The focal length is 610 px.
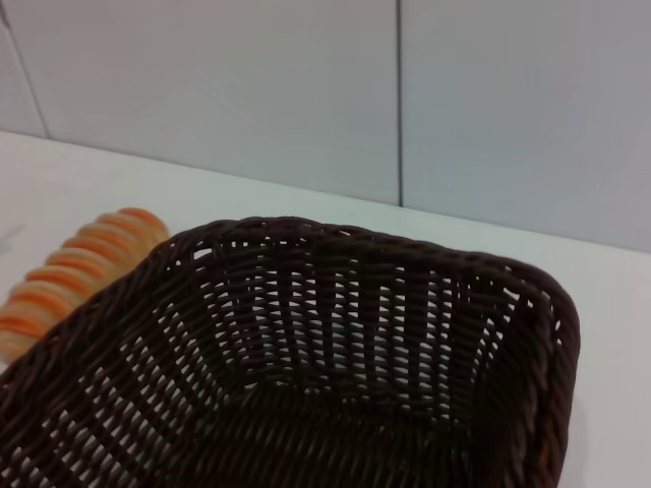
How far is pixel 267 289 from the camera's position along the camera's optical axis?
1.091 feet

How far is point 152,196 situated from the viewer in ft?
1.807

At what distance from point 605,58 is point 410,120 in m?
0.134

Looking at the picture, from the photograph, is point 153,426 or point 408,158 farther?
point 408,158

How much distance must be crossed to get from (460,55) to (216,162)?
256 mm

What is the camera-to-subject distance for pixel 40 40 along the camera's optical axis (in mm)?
566

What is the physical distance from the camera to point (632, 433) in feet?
1.063

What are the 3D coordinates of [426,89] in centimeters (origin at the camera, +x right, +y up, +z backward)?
(6.5, 10.7, -42.4)

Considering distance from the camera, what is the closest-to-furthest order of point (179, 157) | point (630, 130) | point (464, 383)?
point (464, 383) < point (630, 130) < point (179, 157)

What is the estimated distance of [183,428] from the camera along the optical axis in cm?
33.5

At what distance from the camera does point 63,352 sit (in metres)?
0.271

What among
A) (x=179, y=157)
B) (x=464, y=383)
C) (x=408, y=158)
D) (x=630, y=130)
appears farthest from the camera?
(x=179, y=157)

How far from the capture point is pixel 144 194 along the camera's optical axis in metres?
0.555

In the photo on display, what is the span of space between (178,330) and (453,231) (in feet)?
0.779

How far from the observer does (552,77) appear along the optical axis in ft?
1.249

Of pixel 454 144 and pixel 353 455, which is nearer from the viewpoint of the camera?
pixel 353 455

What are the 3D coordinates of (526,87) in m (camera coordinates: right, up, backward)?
(0.122, 0.100, -0.392)

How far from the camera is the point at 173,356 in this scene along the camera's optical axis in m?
0.325

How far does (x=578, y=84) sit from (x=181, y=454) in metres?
0.313

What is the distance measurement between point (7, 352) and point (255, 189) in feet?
0.827

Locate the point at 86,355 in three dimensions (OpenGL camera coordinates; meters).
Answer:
(-0.111, -0.050, -0.280)

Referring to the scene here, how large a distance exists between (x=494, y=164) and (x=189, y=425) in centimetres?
26.7

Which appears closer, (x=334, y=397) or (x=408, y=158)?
(x=334, y=397)
